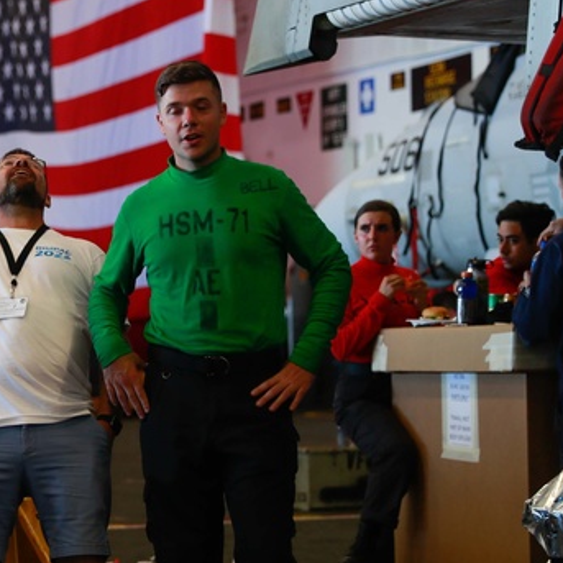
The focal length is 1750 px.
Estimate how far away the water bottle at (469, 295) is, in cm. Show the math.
Edges: (470, 265), (472, 325)
Actual size ≈ 25.2 cm
Apparent size = sqrt((472 - 470)^2 + (325 - 265)^2) = 60 px
Depth = focal length * actual size / apparent size = 1750 * 25.2 / 60 = 735.0 cm
